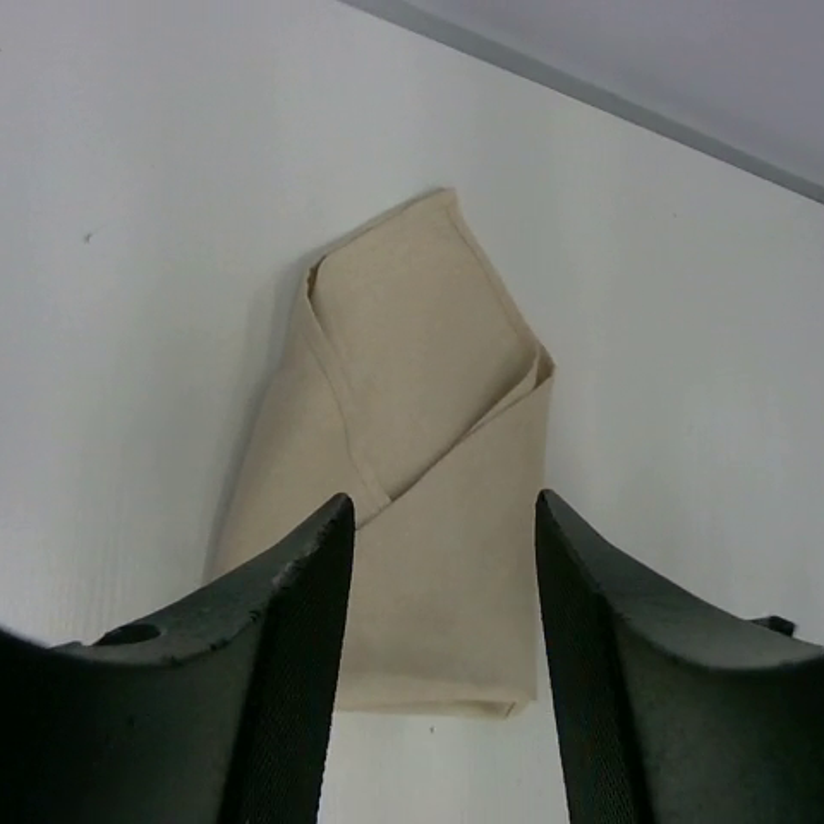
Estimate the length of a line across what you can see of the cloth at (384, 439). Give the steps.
Physical size ≈ 32.7 cm
Edge pixels: (369, 710), (397, 210)
Apparent size = √((397 - 369)² + (710 - 210)²) = 501 px
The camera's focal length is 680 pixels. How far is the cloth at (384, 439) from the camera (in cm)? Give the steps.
Distance from the camera = focal length × physical size / apparent size = 680 × 32.7 / 501 = 44.4 cm
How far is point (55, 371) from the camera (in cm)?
34.7
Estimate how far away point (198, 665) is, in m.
0.059
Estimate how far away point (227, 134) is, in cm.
41.2
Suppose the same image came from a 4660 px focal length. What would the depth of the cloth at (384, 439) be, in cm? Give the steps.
Distance from the camera = focal length × physical size / apparent size = 4660 × 32.7 / 501 = 304.2 cm
